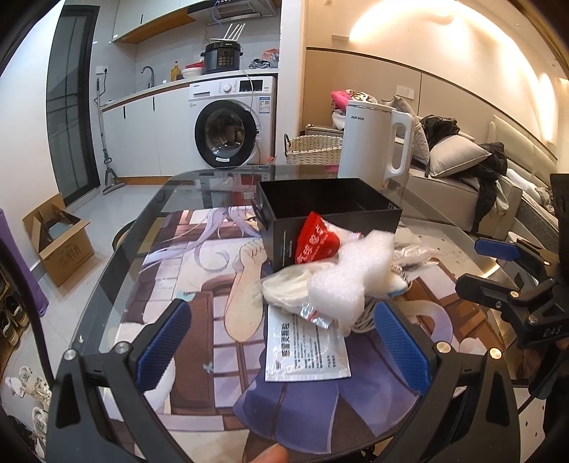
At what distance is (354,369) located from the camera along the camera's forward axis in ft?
0.523

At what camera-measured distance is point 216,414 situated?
12.1cm

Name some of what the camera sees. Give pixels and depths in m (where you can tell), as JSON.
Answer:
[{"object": "white kettle", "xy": [377, 142], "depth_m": 0.462}, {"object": "clear bag", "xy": [284, 289]}, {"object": "cardboard box", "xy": [58, 239]}, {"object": "white sachet", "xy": [306, 351], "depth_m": 0.173}, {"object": "red snack packet", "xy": [316, 242], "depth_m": 0.222}, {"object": "white foam sheet", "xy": [350, 281], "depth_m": 0.130}]

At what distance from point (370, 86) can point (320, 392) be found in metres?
2.026

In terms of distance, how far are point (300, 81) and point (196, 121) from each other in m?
0.772

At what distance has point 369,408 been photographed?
12.6 cm

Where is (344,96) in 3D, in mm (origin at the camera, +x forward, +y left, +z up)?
(1330, -452, 1037)

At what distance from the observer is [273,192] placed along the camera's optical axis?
0.328 meters

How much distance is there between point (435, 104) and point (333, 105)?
1007 mm

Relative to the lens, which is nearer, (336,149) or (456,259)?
(456,259)

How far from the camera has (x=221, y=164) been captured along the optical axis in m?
1.381

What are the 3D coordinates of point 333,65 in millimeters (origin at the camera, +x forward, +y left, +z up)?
(1392, -420, 1440)

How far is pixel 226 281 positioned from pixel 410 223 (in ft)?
1.187

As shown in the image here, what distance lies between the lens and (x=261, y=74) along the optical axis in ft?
3.667

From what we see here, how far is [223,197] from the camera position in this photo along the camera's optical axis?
0.455 metres

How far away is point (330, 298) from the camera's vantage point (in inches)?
4.94

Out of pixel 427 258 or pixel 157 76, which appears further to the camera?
pixel 157 76

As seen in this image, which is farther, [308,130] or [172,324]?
[308,130]
